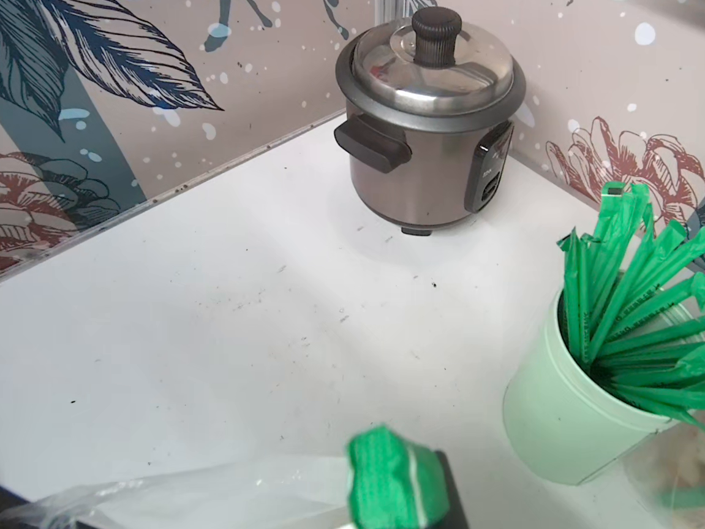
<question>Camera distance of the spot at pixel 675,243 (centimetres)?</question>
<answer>Estimated at 25.3 centimetres.</answer>
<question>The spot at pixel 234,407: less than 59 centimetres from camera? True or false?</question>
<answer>True</answer>
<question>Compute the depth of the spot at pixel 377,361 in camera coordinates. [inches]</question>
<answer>The depth is 16.8 inches.</answer>
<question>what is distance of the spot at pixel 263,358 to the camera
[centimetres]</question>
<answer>43.9 centimetres from the camera.</answer>
